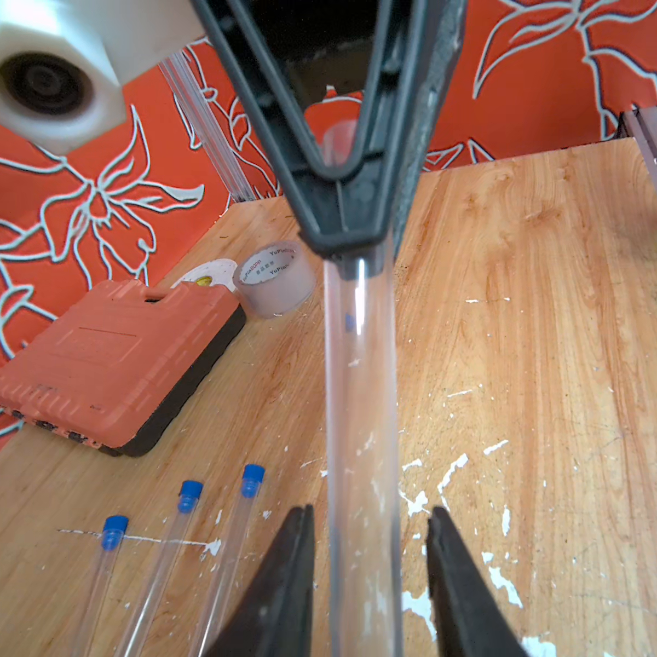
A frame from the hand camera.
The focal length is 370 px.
(1) If this photo were mirrored top-to-bottom, would the blue stopper @ (254, 471) appear on the right or left of the test tube @ (155, 592)?
A: left
B: right
Solution: B
(2) If a hook dragged the orange case @ (104, 377) horizontally until it reached the nearer side edge of the picture, would it move left or right?
A: left
B: right
Solution: A
(3) From the camera's view, which side of the blue stopper @ (254, 471) should I push, left or right, to slide it toward the test tube @ (155, 592)?
A: right
B: left
Solution: A
